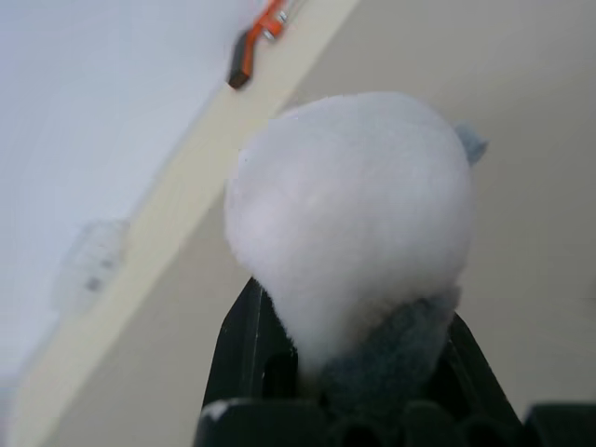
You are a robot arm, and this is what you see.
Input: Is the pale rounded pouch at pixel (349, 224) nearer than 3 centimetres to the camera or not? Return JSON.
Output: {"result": false}
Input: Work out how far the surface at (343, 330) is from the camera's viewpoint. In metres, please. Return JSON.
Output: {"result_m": 0.06}
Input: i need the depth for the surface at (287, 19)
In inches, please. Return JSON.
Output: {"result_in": 18}
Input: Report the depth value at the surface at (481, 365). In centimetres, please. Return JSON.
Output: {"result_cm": 6}
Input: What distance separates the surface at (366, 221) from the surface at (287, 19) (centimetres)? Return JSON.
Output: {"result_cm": 46}
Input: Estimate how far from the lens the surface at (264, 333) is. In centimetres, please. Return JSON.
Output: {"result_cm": 6}
